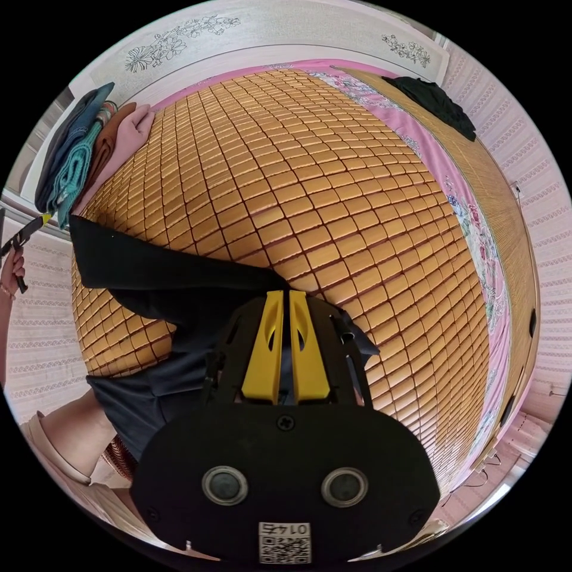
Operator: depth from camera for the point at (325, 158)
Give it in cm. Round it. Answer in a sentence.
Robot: The depth is 20 cm.
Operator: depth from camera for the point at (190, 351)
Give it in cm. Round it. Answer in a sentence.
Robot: The depth is 17 cm.
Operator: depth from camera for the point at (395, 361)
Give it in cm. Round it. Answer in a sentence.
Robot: The depth is 18 cm.
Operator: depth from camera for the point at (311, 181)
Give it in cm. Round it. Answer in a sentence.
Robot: The depth is 19 cm.
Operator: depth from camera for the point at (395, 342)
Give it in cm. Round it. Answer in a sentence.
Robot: The depth is 18 cm.
